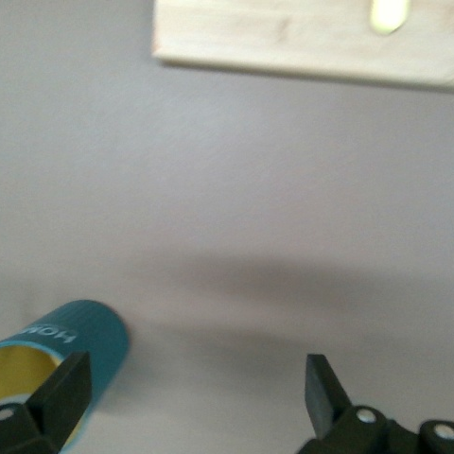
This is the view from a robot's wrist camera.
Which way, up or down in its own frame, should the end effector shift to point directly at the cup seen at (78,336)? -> down
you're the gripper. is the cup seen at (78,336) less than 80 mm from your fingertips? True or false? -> false
